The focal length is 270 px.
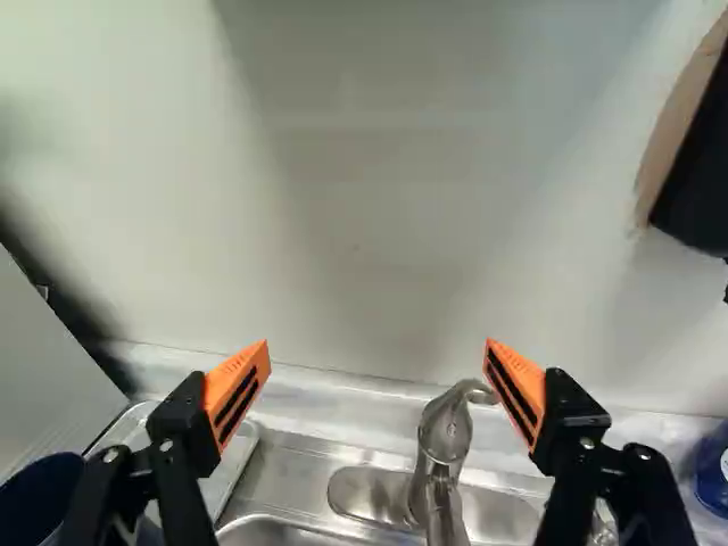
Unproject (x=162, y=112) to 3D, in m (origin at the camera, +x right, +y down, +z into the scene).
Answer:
(-0.190, -0.155, 0.240)

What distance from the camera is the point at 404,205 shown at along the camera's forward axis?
24.9 centimetres

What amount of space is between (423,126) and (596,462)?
0.22m

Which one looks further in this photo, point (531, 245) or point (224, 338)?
point (224, 338)

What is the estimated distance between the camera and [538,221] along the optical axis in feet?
0.78

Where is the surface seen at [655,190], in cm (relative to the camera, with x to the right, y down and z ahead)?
(22.1, -7.4, 20.8)

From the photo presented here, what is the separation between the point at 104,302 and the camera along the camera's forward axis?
412mm

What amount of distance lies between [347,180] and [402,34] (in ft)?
0.35

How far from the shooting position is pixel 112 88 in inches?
9.25

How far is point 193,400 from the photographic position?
0.375ft

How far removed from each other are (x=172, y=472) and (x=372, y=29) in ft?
0.88

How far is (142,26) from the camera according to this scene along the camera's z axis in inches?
8.07

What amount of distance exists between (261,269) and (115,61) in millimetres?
217

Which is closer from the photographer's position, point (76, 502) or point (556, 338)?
point (76, 502)

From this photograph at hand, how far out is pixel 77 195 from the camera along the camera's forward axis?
1.013ft

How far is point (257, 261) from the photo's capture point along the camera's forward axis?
31.4 centimetres

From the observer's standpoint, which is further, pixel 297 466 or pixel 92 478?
pixel 297 466
